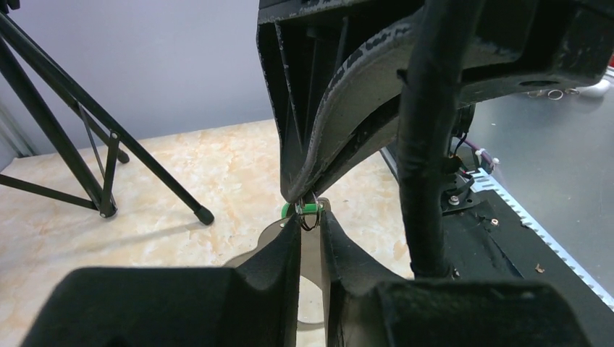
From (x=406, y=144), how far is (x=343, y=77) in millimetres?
23

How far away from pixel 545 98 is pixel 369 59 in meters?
0.726

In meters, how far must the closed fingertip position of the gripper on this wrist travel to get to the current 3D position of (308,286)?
0.225

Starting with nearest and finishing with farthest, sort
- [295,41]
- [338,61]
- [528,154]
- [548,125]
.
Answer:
[338,61], [295,41], [528,154], [548,125]

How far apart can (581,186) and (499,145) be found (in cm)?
12.5

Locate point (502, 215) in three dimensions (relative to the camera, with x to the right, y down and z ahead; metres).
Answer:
(0.242, 0.053, 0.393)

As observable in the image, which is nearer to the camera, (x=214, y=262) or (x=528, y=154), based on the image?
(x=214, y=262)

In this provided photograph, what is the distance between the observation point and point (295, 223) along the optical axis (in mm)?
122

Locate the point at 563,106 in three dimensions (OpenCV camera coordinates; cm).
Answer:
(47.8, -12.7, 58.7)

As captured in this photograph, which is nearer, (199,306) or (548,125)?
(199,306)

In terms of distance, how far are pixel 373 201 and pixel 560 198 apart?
0.801ft

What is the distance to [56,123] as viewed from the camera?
1.215 feet

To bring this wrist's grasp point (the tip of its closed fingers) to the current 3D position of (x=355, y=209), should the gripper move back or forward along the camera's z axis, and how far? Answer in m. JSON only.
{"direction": "forward", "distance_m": 0.286}

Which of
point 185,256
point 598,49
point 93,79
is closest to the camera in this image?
point 598,49

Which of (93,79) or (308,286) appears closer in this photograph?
(308,286)

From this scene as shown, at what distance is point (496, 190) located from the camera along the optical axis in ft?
1.414

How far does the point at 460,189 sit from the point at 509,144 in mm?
165

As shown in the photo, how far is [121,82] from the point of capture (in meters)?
0.627

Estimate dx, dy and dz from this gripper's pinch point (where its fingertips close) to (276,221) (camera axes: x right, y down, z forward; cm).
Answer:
(-4.9, 4.6, 27.9)

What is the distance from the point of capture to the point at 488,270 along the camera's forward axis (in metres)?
0.340

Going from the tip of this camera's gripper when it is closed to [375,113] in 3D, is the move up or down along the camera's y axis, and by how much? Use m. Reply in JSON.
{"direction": "up", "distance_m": 0.038}

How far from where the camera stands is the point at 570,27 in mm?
56

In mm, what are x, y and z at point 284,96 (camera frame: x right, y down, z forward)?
(-12, -34, 137)

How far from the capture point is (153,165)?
383mm

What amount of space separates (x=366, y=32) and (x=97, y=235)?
0.496 metres

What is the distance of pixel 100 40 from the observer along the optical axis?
1.889ft

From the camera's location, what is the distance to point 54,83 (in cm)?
31.9
